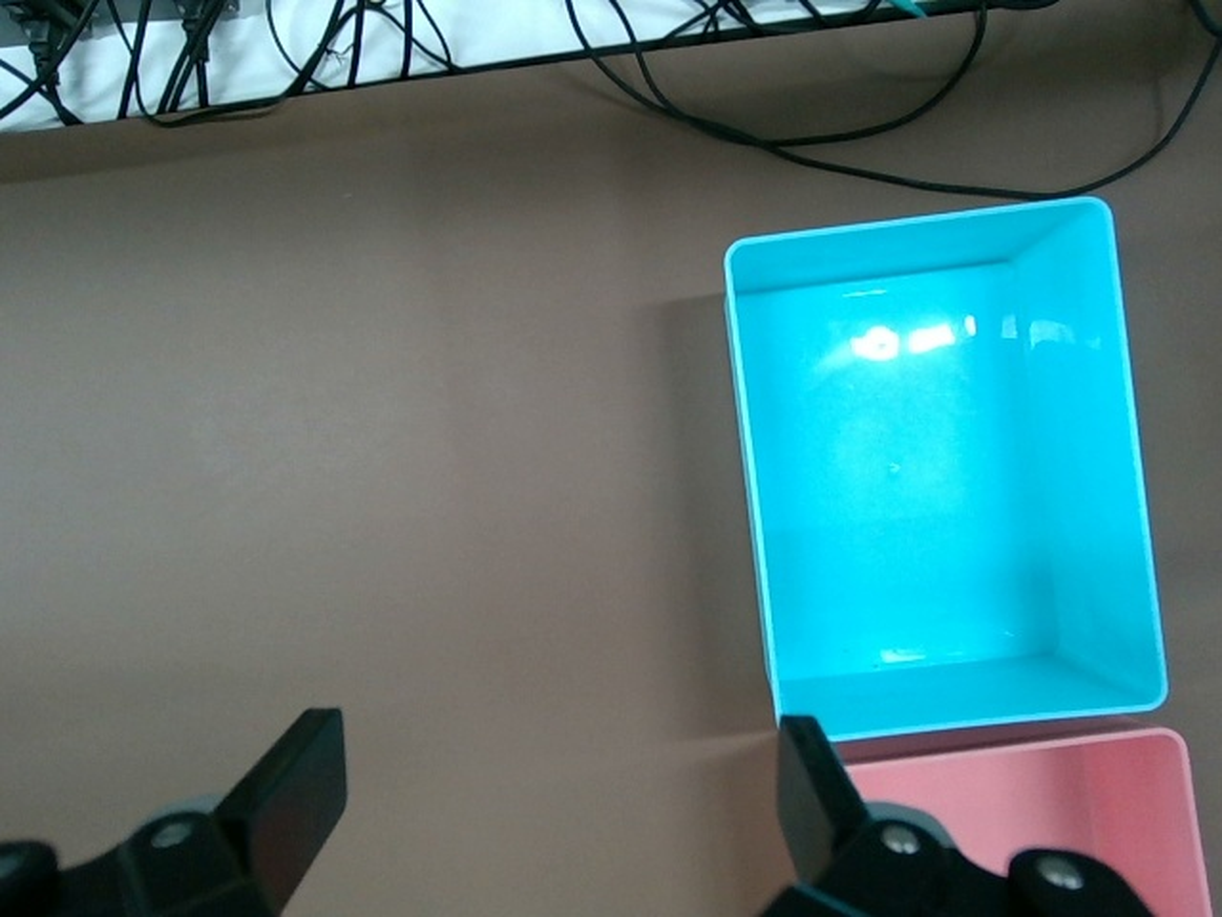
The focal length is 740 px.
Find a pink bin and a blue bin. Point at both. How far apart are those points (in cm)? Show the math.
Pink bin: at (1110, 797), depth ≈ 52.1 cm
Blue bin: at (936, 386), depth ≈ 55.8 cm
Offset across the image ≈ 31.5 cm
Depth offset = 55.8 - 52.1 = 3.7 cm
Total distance = √(offset across the image² + depth offset²) = √(31.5² + 3.7²) = 31.7 cm
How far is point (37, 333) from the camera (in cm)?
59.5
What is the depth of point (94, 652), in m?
0.588
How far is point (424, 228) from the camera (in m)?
0.579
